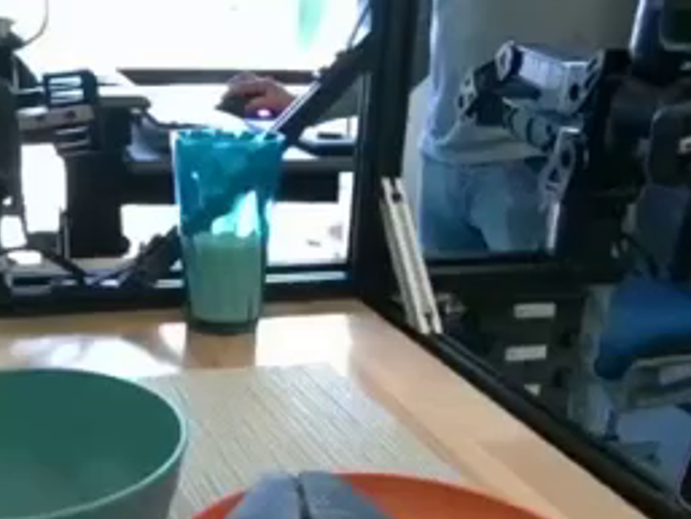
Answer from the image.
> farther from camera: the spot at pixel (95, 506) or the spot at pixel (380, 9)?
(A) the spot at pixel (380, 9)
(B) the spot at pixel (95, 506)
A
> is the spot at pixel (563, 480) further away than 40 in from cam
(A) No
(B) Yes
A
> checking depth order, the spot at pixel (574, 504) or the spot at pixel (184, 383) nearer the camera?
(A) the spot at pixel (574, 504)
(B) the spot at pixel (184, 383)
A
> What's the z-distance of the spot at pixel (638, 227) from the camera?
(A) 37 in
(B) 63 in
A
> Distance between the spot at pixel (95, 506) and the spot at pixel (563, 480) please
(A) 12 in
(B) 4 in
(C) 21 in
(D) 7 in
A
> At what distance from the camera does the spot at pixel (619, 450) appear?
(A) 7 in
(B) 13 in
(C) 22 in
C
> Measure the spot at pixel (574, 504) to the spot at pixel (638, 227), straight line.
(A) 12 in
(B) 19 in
B
